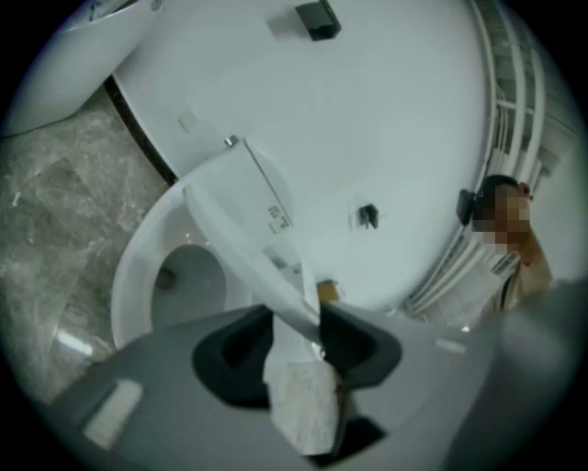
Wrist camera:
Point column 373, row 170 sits seventy-two centimetres from the camera.
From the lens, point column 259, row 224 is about fifty-one centimetres away.
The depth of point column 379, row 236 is one hundred fourteen centimetres.
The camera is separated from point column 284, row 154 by sixty-three centimetres.
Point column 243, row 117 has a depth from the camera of forty-nine centimetres.
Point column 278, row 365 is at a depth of sixty-nine centimetres.
